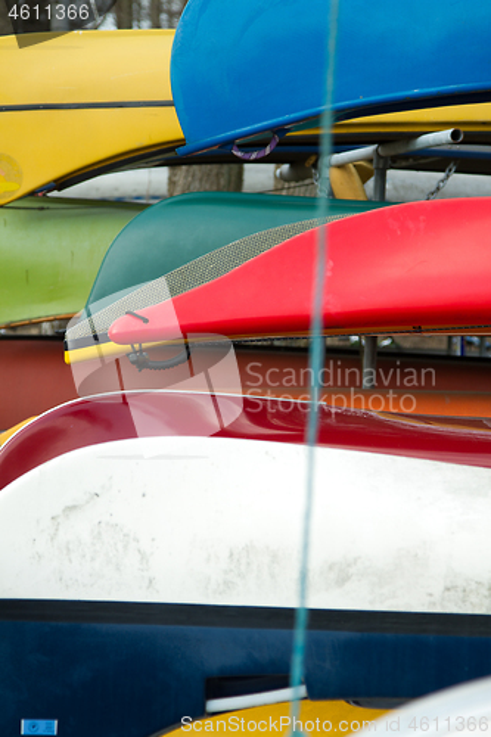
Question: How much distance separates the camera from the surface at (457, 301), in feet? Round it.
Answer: 7 feet

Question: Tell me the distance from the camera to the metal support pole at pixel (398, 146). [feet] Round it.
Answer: 9 feet

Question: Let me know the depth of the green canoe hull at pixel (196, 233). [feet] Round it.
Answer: 8 feet

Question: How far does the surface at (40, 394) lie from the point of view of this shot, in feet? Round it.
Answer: 11 feet

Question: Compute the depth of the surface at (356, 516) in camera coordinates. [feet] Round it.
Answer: 6 feet

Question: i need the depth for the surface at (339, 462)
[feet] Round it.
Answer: 6 feet

